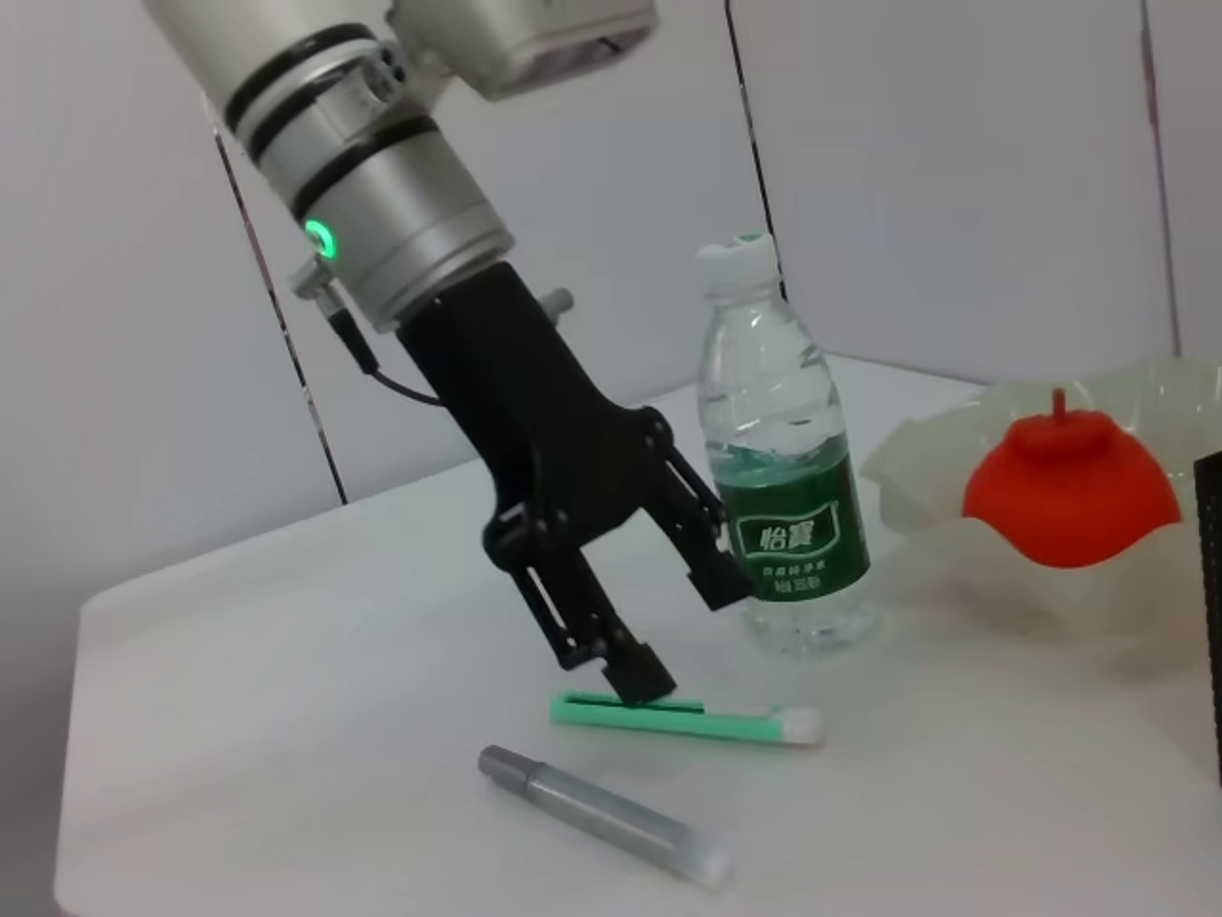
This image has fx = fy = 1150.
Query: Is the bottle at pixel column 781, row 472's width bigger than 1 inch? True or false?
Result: true
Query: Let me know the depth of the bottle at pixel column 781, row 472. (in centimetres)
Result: 46.4 centimetres
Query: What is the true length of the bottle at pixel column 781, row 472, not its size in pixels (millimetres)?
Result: 180 millimetres
